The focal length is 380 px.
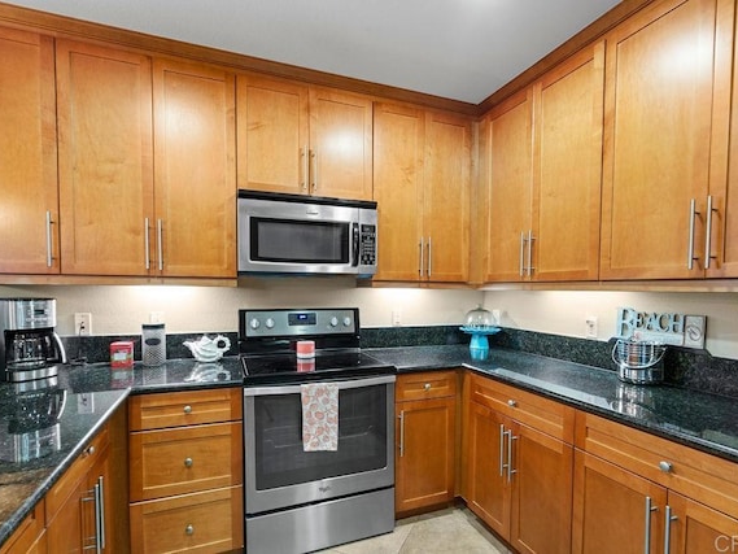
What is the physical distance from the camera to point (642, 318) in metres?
1.84

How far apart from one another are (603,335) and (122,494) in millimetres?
2446

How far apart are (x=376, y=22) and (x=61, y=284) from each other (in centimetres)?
196

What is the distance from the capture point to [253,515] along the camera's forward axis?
185 centimetres

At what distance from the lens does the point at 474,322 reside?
2634 millimetres

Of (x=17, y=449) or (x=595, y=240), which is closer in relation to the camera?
(x=17, y=449)

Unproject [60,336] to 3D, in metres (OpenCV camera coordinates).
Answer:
(-1.65, 0.32, 2.10)

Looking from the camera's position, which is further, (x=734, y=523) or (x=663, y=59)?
(x=663, y=59)

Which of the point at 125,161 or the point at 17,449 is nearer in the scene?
the point at 17,449

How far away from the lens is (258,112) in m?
2.11

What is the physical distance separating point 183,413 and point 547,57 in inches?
98.0

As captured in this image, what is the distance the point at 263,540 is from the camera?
186 cm

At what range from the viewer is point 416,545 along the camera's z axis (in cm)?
201

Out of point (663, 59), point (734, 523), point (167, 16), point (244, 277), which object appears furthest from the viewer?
point (244, 277)

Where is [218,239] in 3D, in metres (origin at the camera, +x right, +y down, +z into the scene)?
(-0.80, -0.20, 2.07)

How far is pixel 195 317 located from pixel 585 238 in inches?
85.1

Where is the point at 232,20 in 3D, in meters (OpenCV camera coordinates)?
(-0.61, -1.15, 1.74)

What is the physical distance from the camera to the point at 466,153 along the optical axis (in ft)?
8.40

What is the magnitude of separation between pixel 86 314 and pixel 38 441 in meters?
1.22

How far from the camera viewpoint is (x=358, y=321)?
2585 millimetres

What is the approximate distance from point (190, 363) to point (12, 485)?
129 centimetres

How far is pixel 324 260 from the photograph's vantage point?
221 cm

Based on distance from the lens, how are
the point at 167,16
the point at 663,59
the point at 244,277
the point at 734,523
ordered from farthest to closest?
the point at 244,277 > the point at 167,16 > the point at 663,59 > the point at 734,523
